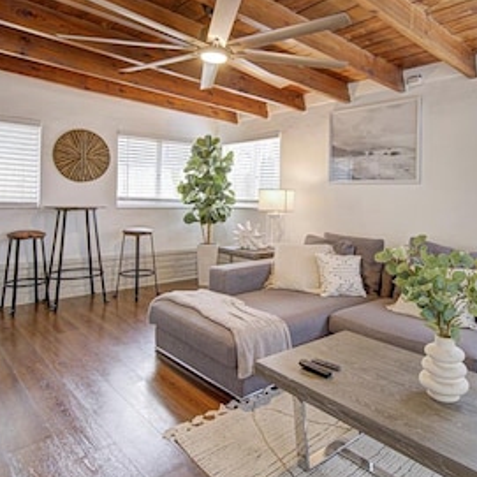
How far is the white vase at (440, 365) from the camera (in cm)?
160.3
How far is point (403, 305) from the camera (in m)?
2.947
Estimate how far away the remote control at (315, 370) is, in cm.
185.7
